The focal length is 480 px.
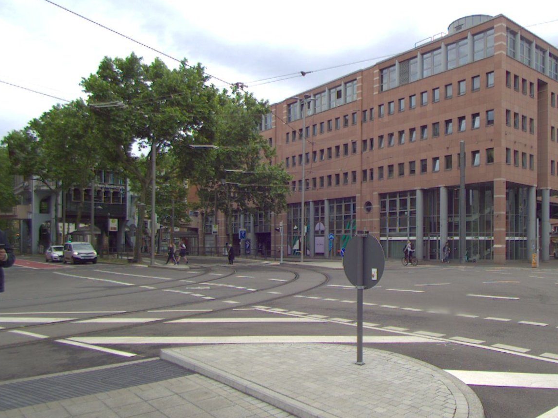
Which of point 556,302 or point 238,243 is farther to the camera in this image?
point 238,243

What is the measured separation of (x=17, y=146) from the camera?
57.5m

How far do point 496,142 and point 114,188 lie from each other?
5447 centimetres

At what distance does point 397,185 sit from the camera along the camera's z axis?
47459 millimetres

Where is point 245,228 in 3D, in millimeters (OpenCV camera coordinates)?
(-4860, 2789, 71460)

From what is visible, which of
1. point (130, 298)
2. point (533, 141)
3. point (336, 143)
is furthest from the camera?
point (336, 143)

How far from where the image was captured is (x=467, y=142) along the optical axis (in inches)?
1615

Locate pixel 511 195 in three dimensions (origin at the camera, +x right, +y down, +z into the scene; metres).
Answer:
(21.68, -1.23, 42.77)

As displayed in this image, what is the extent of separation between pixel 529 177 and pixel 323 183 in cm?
2308

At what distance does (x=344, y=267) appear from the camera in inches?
209

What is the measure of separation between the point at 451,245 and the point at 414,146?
10621mm

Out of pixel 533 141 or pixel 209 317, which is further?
pixel 533 141

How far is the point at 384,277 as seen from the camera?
19155mm

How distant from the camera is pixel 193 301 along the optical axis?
1147cm

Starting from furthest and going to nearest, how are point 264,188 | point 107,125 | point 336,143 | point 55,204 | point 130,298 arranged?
point 55,204 > point 336,143 > point 264,188 > point 107,125 > point 130,298

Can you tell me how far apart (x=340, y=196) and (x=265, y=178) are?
9.52 m

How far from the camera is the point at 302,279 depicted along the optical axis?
18.2m

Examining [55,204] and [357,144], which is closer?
[357,144]

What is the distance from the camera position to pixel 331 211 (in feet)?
183

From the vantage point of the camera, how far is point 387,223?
4874cm

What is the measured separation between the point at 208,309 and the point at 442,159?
37734 millimetres

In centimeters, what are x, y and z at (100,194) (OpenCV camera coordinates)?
(-2621, -202, 7351)

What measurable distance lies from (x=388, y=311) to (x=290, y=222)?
53268mm
